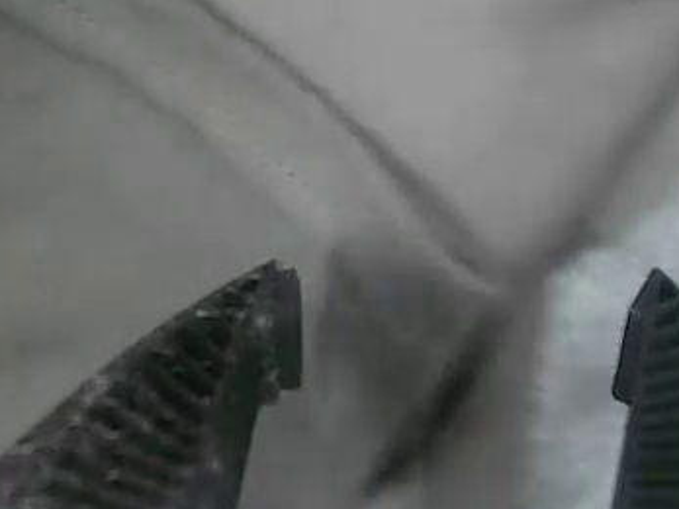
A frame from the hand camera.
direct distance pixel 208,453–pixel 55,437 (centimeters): 1.6
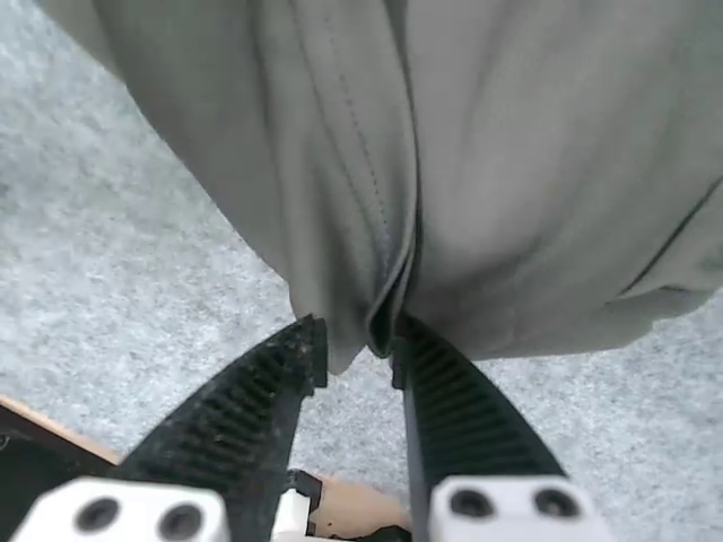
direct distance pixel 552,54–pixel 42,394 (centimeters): 19.5
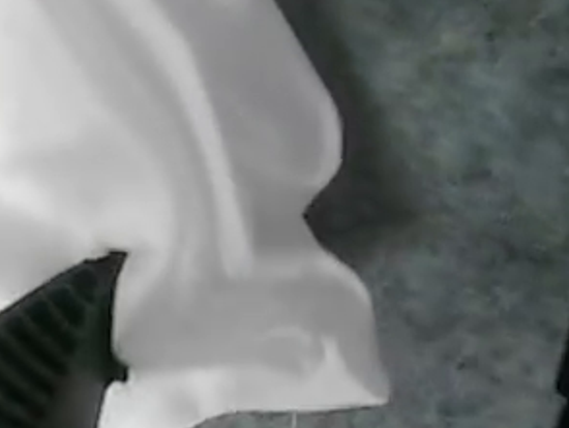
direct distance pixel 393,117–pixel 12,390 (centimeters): 5.5
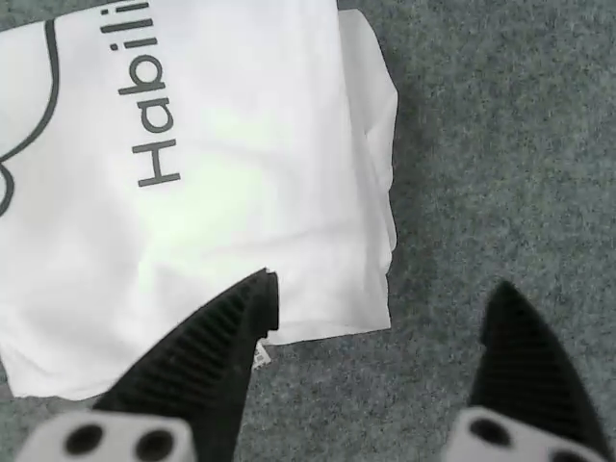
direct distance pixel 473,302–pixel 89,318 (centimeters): 18.3
